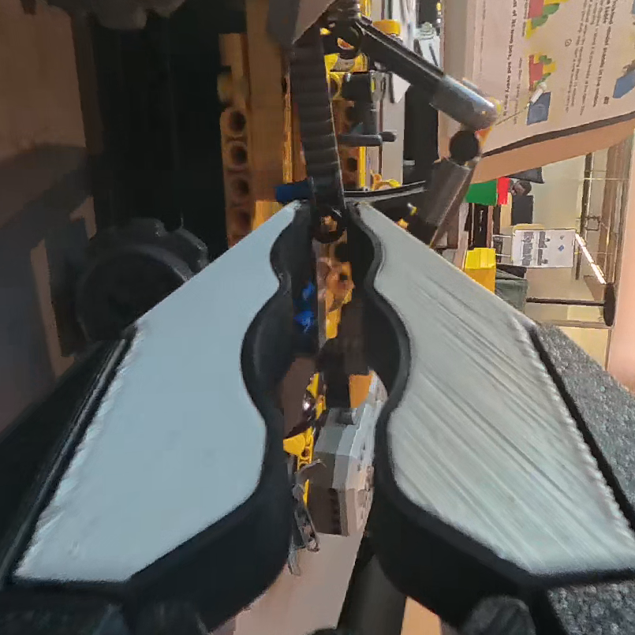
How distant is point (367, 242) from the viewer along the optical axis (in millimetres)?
121

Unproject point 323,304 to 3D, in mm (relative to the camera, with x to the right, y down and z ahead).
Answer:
(2, -5, 165)

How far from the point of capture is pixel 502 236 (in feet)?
15.135

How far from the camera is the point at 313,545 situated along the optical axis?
0.347 m

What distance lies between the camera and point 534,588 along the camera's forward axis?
64 mm

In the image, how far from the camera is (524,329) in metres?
0.097

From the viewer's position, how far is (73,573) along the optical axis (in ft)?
0.217

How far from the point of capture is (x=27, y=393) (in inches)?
5.60

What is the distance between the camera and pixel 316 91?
140 mm

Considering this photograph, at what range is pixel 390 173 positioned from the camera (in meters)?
0.623
